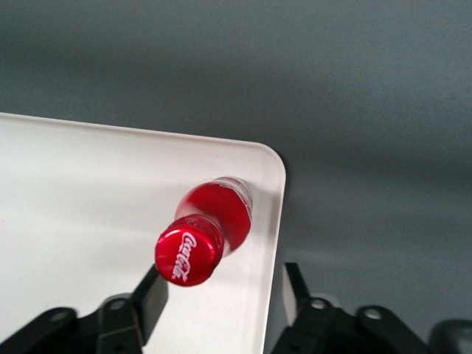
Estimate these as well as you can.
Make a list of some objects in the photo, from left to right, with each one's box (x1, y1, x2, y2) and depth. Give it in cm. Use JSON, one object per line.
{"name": "white tray", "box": [0, 114, 285, 354], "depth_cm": 30.9}
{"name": "red Coca-Cola bottle", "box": [155, 177, 251, 286], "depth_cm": 13.9}

